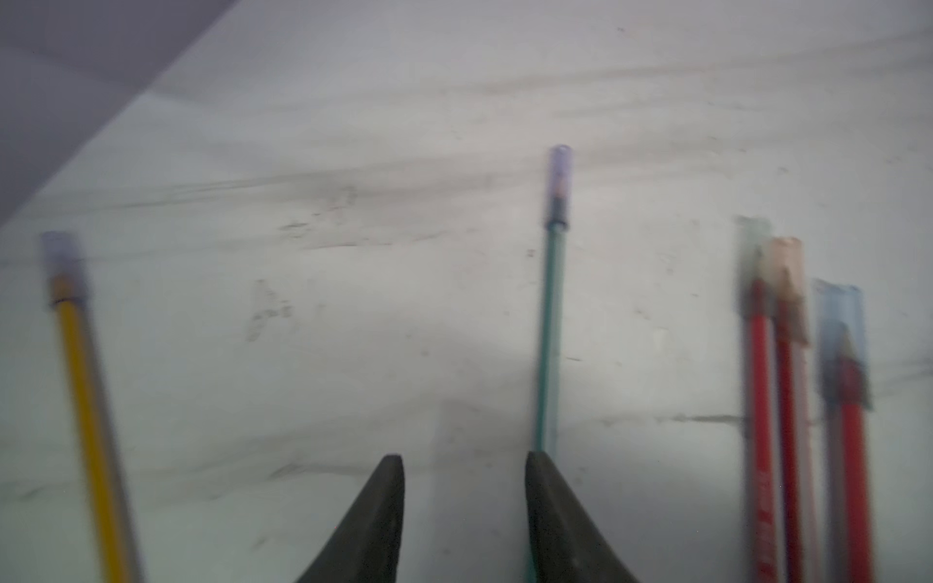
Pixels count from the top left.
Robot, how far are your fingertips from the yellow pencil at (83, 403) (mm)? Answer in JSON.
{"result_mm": 169}
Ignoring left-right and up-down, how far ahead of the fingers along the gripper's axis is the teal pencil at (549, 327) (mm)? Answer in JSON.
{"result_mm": 58}
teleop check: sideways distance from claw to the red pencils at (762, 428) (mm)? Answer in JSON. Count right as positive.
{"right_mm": 111}
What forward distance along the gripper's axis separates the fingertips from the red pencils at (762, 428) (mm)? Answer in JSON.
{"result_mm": 24}
